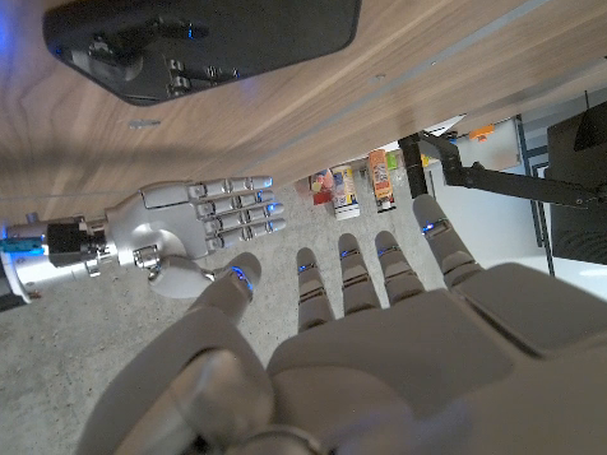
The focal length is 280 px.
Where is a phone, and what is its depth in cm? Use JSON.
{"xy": [203, 42], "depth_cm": 17.3}
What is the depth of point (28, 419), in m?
0.599
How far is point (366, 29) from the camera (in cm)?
20.9
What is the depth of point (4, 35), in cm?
15.3
